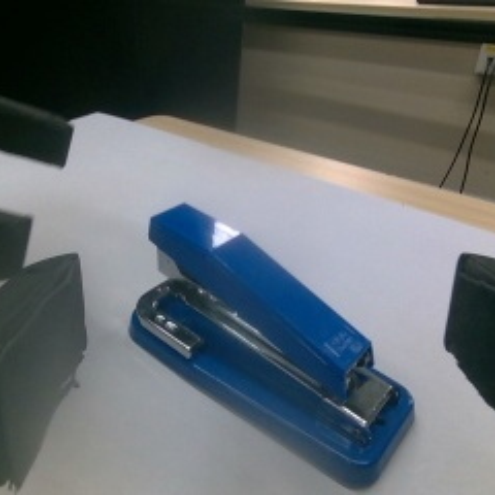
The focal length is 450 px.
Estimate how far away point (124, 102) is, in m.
0.979
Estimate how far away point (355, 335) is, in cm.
17.3
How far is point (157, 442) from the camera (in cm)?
17.6
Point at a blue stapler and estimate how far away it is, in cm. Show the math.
Pixel: (232, 322)
Edge pixels: (168, 276), (402, 433)
Apparent span = sqrt((402 - 168)**2 + (433 - 276)**2) = 282 px
Actual span ~ 12.2 cm
Depth = focal length * actual span / apparent span = 450 * 12.2 / 282 = 19.5 cm
